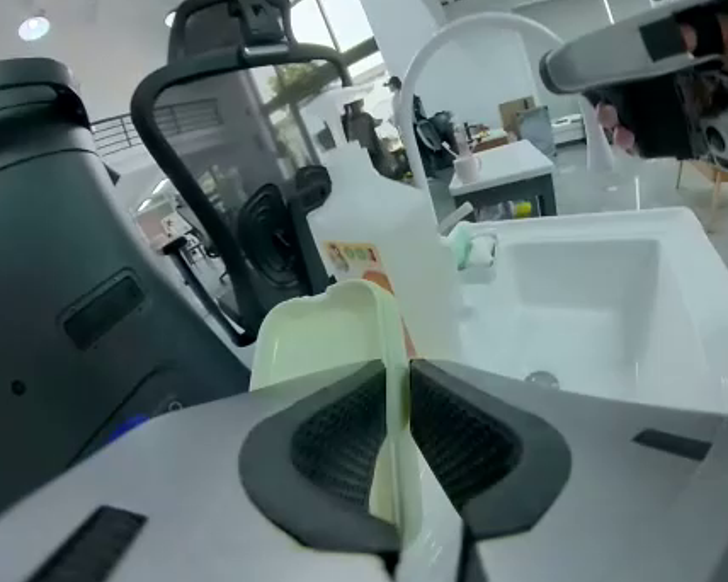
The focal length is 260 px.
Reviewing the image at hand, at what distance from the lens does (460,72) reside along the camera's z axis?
3.194 metres

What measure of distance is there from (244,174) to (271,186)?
73mm

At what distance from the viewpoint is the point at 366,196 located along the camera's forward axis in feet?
0.632

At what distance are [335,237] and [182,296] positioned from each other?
0.344m

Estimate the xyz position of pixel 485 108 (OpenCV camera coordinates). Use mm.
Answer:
(2078, -3115, 3394)

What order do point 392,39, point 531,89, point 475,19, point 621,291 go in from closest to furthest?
point 475,19
point 621,291
point 531,89
point 392,39

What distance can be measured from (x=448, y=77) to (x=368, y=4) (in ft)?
7.134

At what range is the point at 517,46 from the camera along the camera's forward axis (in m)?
2.510

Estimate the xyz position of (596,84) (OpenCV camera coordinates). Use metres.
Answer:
(0.113, -0.096, 0.069)

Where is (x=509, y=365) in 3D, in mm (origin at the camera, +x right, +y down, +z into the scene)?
(253, 141, 418)

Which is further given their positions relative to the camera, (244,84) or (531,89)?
(531,89)

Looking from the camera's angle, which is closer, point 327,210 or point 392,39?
point 327,210

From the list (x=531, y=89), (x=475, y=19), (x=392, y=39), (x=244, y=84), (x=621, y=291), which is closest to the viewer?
(x=475, y=19)

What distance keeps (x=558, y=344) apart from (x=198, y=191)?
0.738 m

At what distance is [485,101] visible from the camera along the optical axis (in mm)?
3320

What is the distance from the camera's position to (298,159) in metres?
0.573

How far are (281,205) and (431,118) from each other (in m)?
3.863

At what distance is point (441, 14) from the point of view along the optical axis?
2.495 meters

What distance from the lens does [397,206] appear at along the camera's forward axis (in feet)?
0.627

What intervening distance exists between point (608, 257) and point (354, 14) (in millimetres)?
6341

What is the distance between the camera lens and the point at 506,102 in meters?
3.152

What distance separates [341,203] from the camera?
0.199 metres

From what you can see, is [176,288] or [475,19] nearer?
[475,19]
